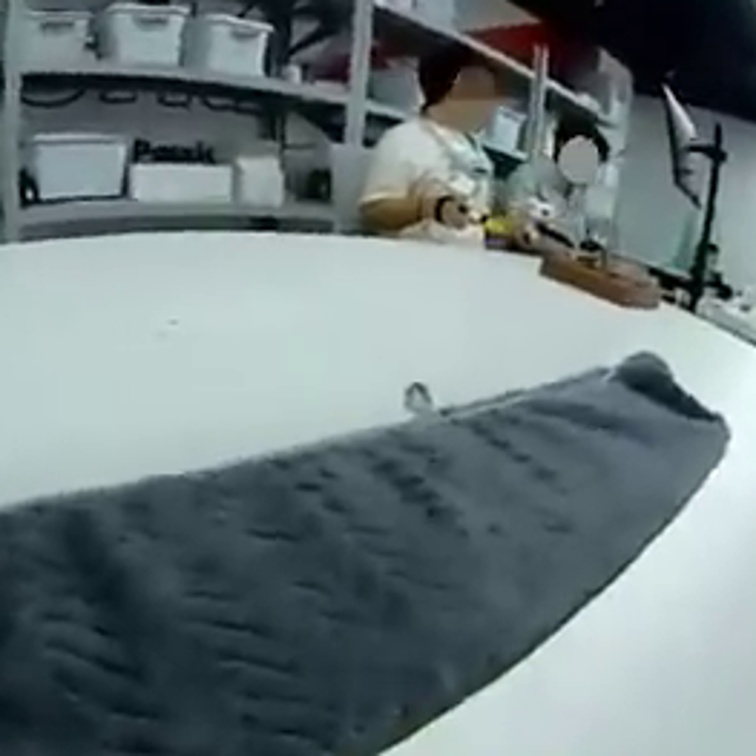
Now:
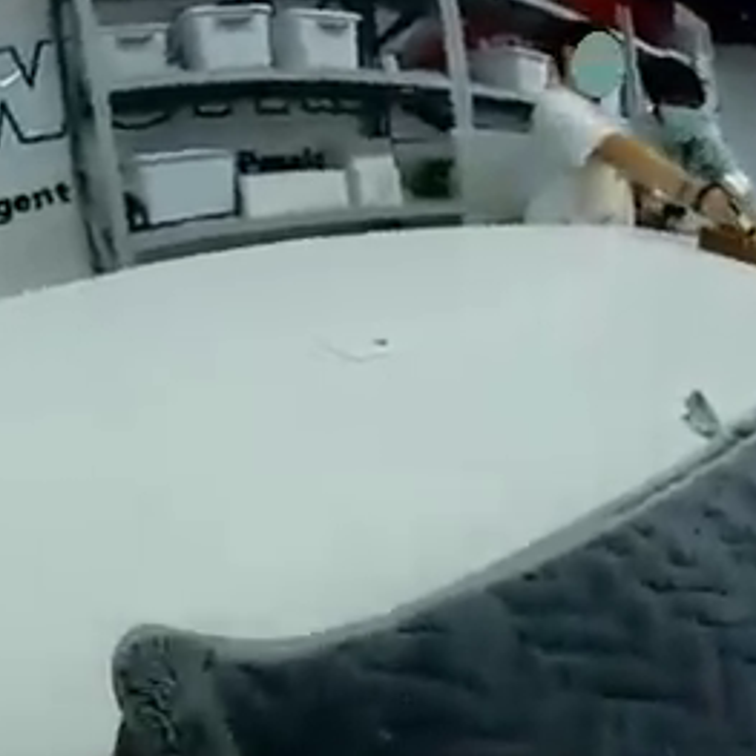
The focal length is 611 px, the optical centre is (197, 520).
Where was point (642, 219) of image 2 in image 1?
[494, 243]
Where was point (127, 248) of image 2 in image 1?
[15, 221]
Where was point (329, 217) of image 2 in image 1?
[209, 209]
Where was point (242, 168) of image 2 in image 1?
[136, 155]
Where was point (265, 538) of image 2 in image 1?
[54, 420]
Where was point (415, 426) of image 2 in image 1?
[170, 371]
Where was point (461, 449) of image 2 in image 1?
[194, 385]
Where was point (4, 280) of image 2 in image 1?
out of view
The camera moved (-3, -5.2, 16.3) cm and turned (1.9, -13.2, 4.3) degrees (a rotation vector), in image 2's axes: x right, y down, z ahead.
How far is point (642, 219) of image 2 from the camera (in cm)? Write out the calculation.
In image 1: (494, 243)
Lens distortion: too large to triangulate
Depth by eye ≈ 117.3 cm
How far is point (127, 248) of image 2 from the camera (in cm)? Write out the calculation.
In image 1: (15, 221)
Lens distortion: too large to triangulate
Depth by eye ≈ 187.0 cm
